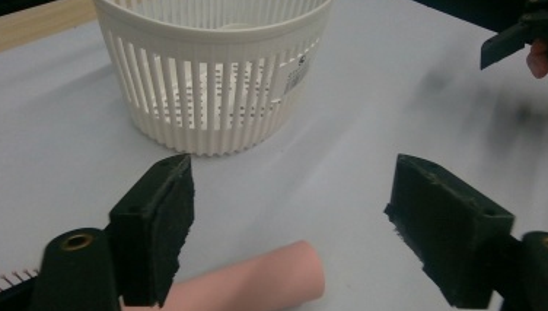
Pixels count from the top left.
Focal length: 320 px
7 cm — is the basket at (210, 60) closer than that to the camera?
A) Yes
B) No
-> B)
quick check: the tube at (248, 286) or the point at (462, 75) closer to cam?
A) the tube at (248, 286)
B) the point at (462, 75)
-> A)
Q: distance between the basket at (210, 60) and the tube at (248, 286)?
A) 4.4 cm
B) 7.1 cm
C) 18.0 cm
D) 11.3 cm
-> D)
Assess if the point at (314, 145) is at a larger distance from the camera than the point at (229, 281).
A) Yes
B) No
-> A)
